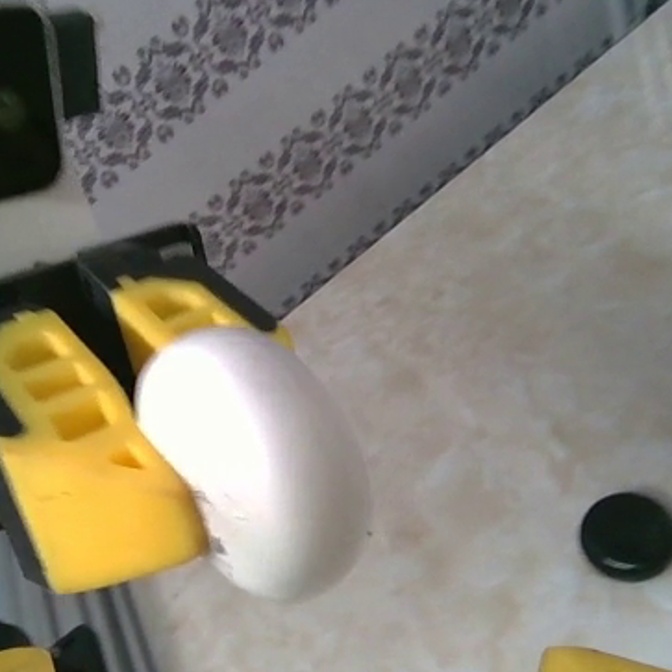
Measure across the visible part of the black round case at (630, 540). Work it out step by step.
Real size ~ 4.8 cm
Opposite edges: (630, 491), (630, 582)
Apparent size = 582 - 491 = 91 px
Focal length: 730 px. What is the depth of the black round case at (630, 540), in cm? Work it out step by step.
Distance from the camera = focal length * real size / apparent size = 730 * 4.8 / 91 = 38.5 cm
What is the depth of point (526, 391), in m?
0.485
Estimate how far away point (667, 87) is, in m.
0.593
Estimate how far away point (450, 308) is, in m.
0.568
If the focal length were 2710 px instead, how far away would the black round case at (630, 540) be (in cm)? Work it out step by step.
Distance from the camera = focal length * real size / apparent size = 2710 * 4.8 / 91 = 142.9 cm
